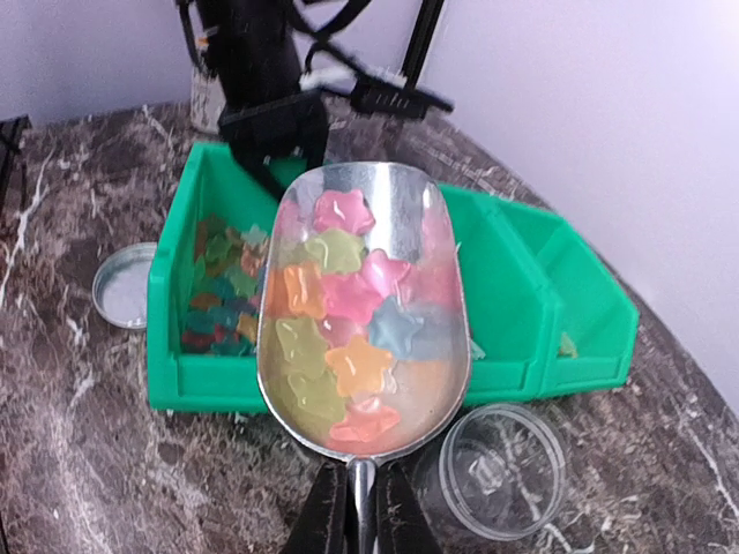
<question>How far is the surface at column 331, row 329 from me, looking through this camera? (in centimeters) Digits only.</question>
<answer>10.5</answer>
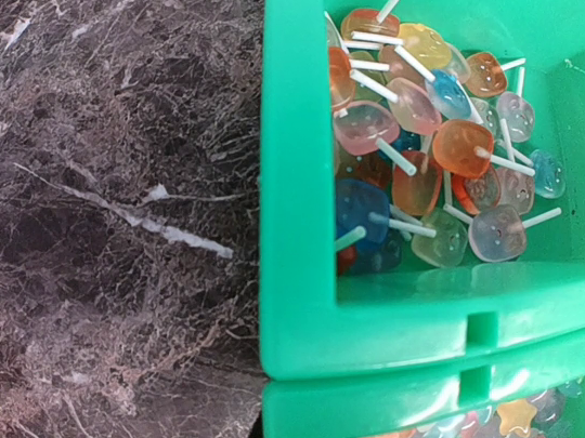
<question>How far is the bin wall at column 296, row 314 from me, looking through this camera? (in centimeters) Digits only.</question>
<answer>5.0</answer>
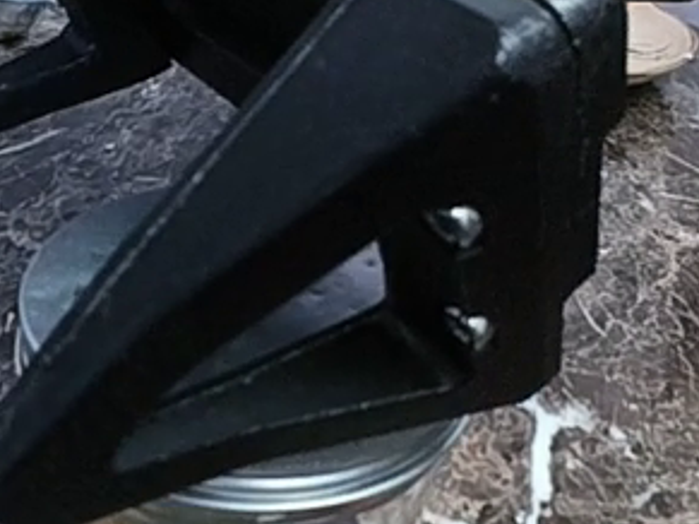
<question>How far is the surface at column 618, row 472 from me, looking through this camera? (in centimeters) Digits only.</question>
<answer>20.5</answer>
